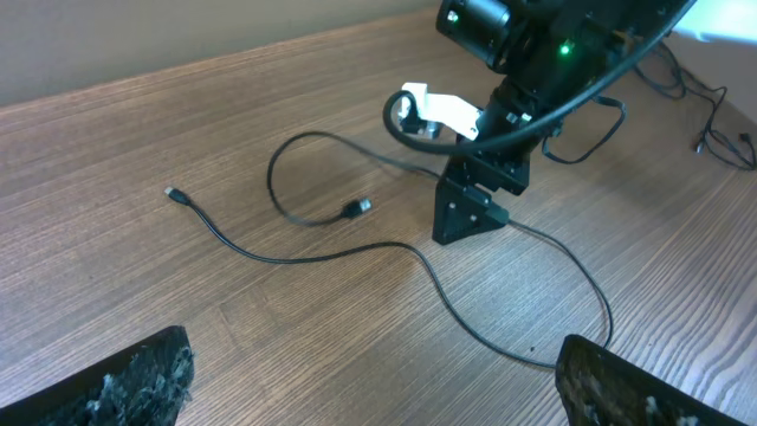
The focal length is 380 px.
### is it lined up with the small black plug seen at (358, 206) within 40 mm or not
No.

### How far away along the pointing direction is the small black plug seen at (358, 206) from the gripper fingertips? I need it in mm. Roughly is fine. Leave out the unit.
301

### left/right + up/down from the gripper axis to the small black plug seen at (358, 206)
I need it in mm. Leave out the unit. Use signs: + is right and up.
[-21, -101]

